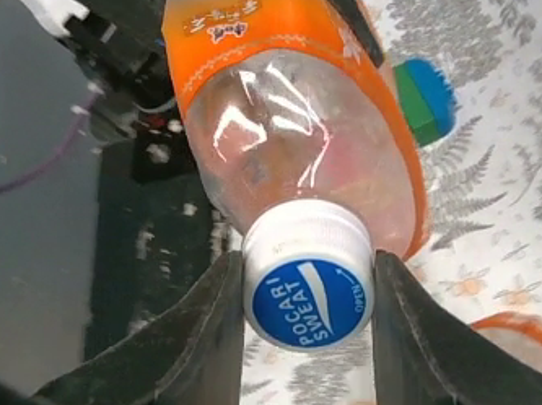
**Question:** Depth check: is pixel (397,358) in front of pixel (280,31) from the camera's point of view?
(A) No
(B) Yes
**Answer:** B

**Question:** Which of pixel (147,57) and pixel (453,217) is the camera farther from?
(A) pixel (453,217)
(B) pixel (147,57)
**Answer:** B

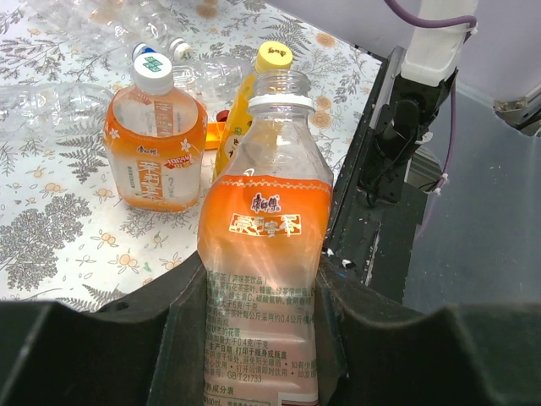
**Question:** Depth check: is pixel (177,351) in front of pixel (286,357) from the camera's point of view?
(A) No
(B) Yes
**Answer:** B

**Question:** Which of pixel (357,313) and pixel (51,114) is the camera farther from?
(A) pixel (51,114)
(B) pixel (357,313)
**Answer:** A

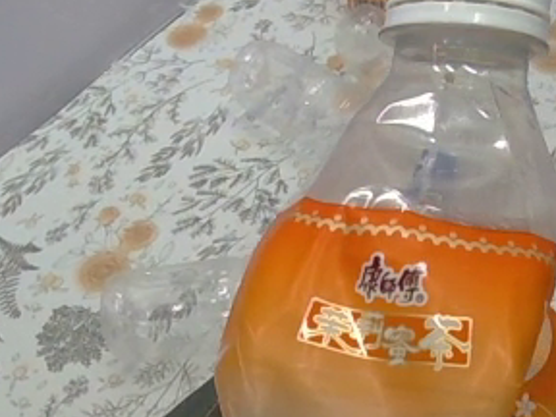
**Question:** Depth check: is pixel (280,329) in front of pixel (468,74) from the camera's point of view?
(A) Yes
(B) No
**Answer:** A

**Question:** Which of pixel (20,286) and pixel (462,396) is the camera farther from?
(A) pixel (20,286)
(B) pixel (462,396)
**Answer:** A

